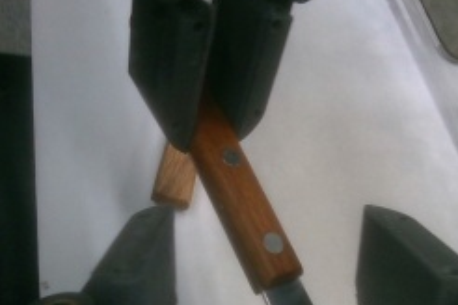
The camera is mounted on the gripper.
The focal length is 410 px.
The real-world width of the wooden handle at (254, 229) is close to 1.4 centimetres.
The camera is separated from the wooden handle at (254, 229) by 10.4 centimetres.
